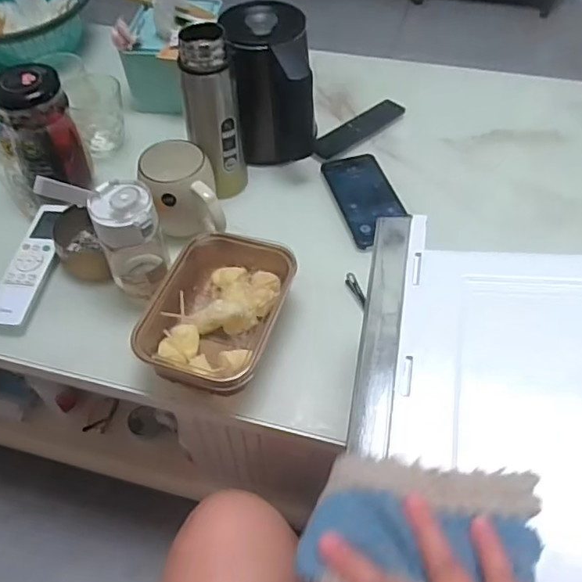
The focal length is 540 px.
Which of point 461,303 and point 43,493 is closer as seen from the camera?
point 461,303

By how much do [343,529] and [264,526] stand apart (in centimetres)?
16.5

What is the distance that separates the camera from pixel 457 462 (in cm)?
32.6

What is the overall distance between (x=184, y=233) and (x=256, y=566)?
0.392 m

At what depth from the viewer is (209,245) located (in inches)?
23.88

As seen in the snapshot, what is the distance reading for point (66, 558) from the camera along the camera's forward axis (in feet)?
2.771

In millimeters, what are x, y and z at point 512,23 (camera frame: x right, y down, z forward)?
(738, -889, 1918)

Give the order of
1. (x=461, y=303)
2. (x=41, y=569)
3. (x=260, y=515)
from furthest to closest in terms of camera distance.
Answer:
(x=41, y=569) → (x=260, y=515) → (x=461, y=303)

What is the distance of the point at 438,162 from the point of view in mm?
780

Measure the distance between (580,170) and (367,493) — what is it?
61.3cm

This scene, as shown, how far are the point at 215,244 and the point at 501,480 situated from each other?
1.293 ft

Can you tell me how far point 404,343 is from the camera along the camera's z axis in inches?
14.99

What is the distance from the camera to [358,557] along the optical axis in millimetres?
290

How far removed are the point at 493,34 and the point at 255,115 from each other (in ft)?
4.842

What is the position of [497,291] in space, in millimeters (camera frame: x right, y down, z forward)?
(145, 1, 389)

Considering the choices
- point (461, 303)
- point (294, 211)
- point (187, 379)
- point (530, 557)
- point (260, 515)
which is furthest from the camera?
point (294, 211)

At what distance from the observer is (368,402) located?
0.360 metres

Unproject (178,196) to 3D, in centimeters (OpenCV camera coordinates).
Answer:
(-13.2, -10.9, 64.1)

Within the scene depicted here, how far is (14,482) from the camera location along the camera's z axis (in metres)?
0.948

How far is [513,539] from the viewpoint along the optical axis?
29.3cm

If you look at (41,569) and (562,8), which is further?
(562,8)

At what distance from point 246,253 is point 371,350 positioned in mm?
259

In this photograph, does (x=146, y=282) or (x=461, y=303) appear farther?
(x=146, y=282)
